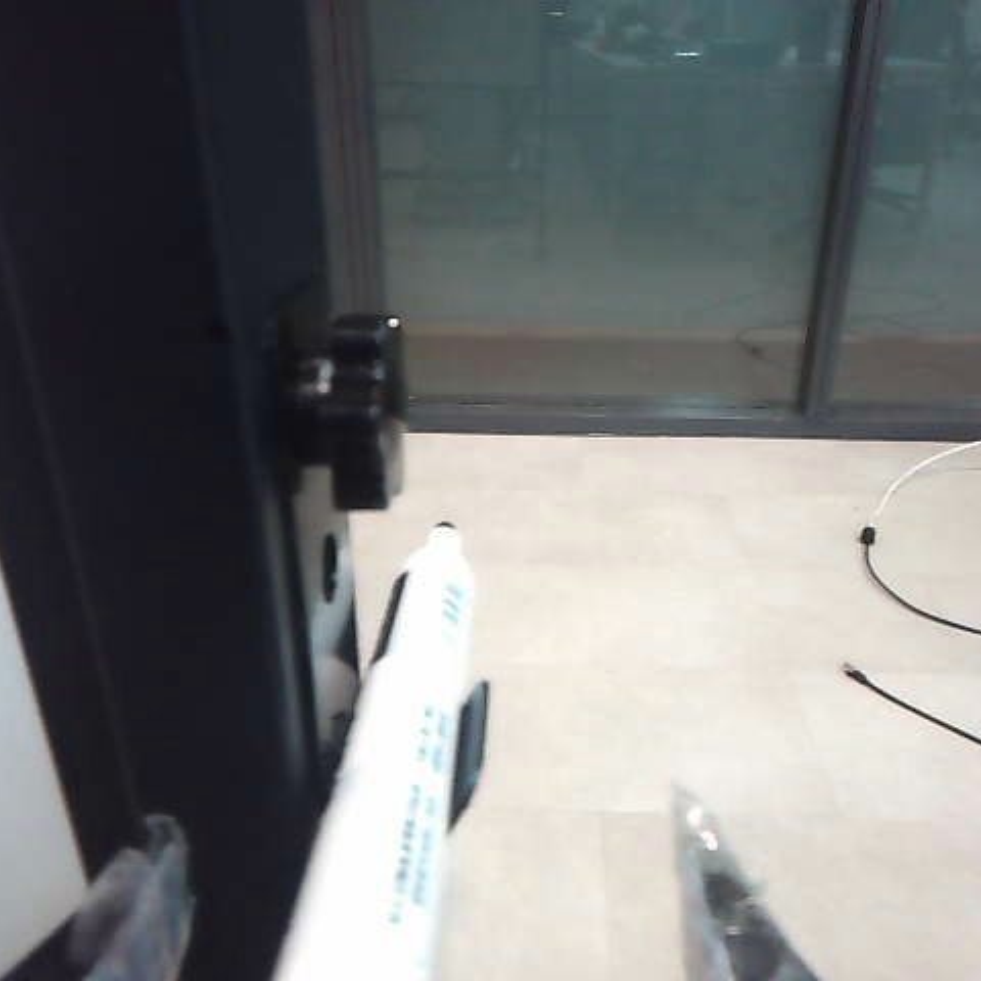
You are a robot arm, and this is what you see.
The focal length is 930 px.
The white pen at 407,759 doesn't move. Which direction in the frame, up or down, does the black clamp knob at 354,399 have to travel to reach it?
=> down
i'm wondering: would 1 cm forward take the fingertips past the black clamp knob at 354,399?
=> no
